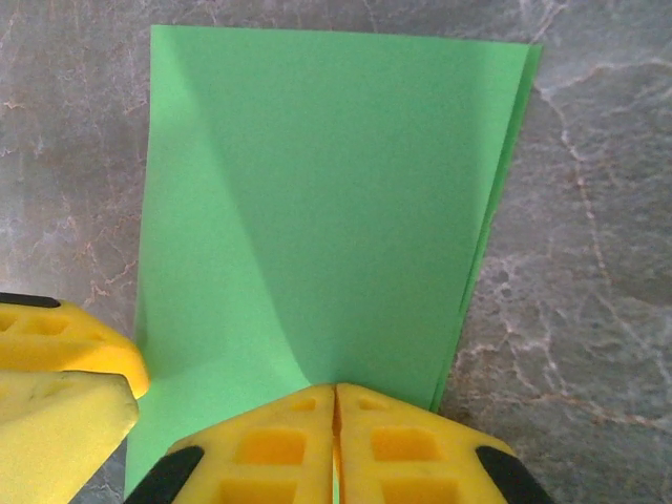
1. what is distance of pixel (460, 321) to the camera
About 0.074 meters.
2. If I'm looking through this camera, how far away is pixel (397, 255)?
About 0.079 meters.
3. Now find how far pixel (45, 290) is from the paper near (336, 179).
About 0.174 meters.
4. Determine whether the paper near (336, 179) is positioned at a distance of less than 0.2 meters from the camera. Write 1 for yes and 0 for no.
1
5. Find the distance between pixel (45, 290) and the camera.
About 0.188 meters.
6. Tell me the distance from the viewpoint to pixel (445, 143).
About 0.071 meters.
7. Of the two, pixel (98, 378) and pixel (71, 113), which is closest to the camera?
Pixel (98, 378).
